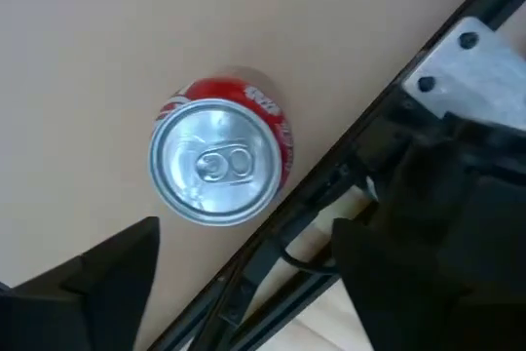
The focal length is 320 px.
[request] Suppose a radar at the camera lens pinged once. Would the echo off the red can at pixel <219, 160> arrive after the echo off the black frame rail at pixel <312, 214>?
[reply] no
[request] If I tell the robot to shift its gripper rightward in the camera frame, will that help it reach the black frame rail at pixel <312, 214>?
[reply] yes
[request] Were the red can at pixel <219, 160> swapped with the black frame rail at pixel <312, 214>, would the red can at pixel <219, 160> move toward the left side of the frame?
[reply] no
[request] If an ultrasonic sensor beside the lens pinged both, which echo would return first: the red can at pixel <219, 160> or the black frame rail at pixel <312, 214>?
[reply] the red can
